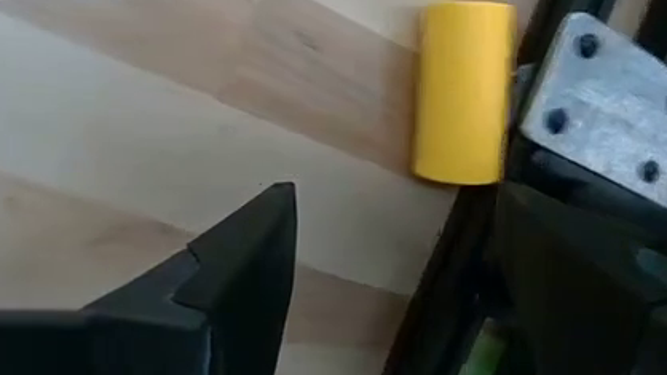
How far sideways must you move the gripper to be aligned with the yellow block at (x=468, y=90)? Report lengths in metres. 0.031 metres to the right
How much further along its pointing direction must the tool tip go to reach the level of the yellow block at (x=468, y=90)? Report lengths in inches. ~2.7 inches
